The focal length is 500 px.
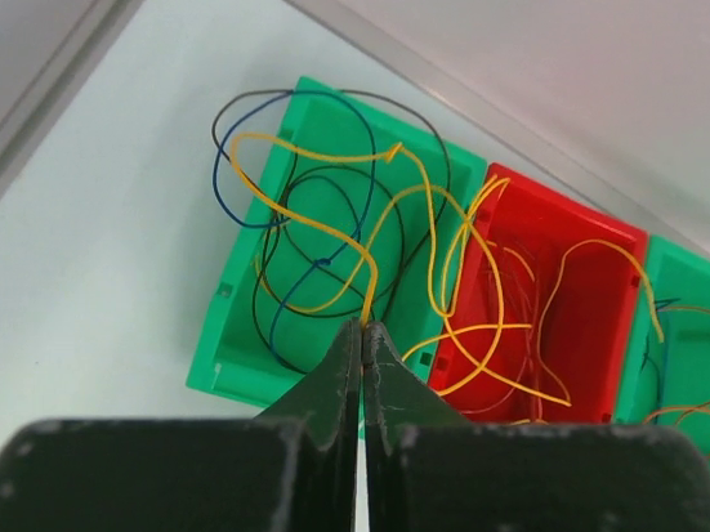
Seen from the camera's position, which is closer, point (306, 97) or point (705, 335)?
point (306, 97)

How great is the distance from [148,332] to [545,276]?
27.9 cm

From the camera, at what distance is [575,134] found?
0.39 meters

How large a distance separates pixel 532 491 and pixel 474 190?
0.28 metres

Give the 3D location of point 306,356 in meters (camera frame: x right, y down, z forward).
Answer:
(-0.032, 0.059, 0.330)

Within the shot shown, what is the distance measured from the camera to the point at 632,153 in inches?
14.97

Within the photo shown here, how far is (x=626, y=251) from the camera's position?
12.56 inches

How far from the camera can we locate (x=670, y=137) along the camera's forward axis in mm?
345

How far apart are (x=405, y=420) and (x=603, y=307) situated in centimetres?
28.9

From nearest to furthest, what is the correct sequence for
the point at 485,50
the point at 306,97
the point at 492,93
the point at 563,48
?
the point at 306,97 → the point at 563,48 → the point at 485,50 → the point at 492,93

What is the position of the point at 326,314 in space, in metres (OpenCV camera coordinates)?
(-0.019, 0.033, 0.336)

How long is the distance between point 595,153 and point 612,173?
26mm

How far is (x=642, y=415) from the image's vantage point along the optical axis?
387 mm

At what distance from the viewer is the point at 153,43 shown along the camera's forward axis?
13.18 inches

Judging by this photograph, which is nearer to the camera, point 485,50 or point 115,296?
point 115,296

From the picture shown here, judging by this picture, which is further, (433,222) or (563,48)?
(563,48)

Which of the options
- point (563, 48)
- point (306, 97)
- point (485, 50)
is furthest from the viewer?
point (485, 50)

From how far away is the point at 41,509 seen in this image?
3.1cm

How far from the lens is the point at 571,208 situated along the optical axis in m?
0.31

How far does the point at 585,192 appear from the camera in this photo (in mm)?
420

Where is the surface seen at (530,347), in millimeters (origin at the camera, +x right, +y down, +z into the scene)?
(125, 58, 353)

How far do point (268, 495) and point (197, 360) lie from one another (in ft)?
0.80

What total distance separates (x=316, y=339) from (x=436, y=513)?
0.30 meters
